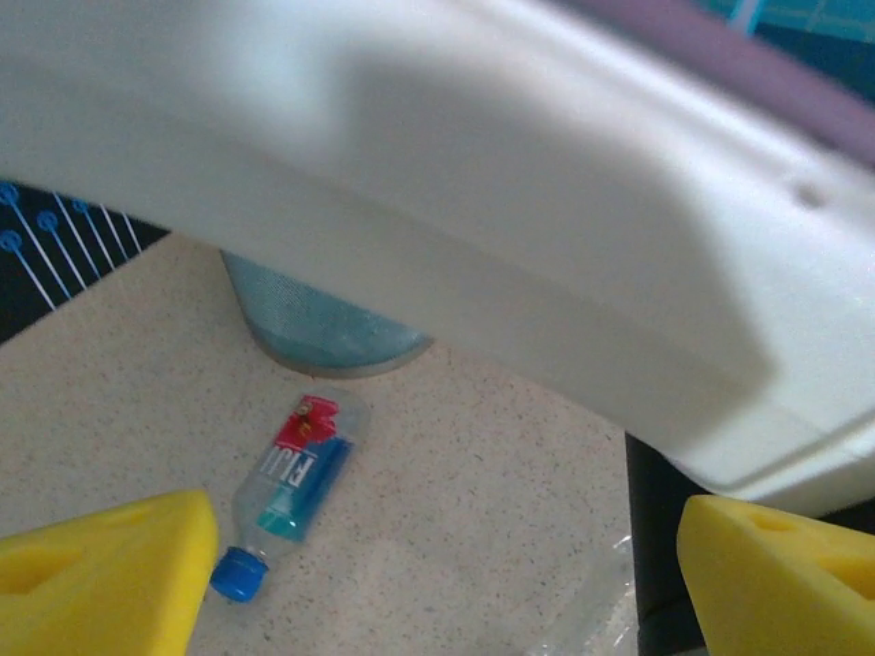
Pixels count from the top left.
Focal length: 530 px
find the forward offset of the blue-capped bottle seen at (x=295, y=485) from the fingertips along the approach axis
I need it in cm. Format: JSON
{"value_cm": 20.8}

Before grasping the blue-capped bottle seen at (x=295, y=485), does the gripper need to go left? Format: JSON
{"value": true}

